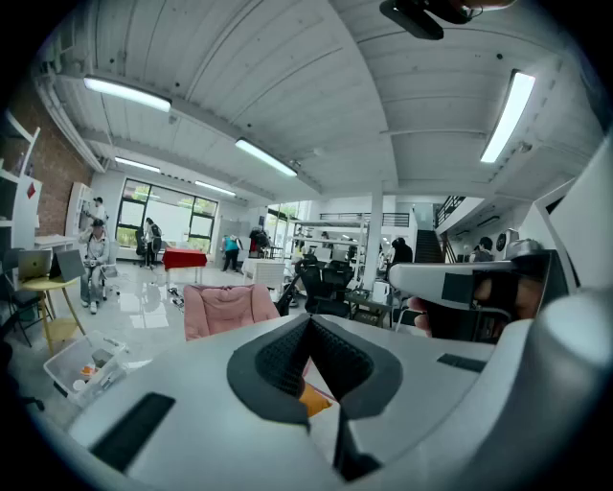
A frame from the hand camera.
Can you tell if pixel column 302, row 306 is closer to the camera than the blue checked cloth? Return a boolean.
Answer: not in frame
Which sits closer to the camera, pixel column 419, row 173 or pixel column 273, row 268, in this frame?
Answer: pixel column 419, row 173
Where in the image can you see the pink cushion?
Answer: column 225, row 309
